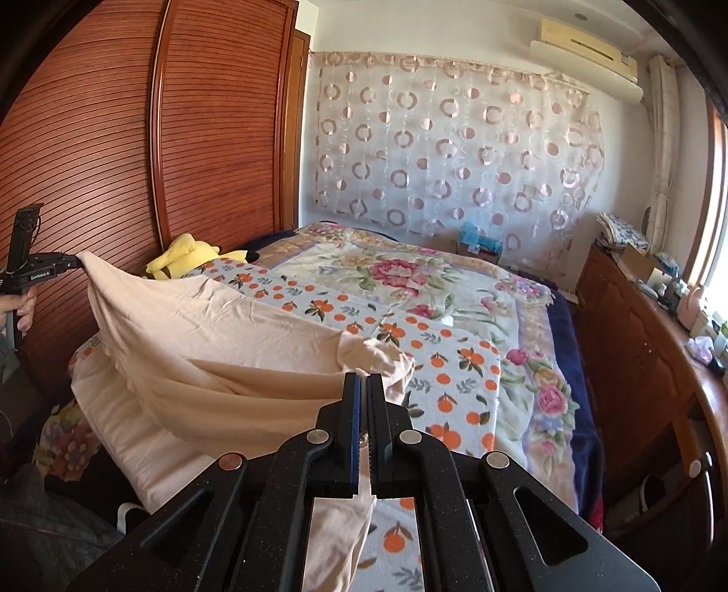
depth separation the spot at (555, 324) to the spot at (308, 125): 99 centimetres
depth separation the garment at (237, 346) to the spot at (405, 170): 154 centimetres
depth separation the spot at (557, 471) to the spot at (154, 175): 17 centimetres
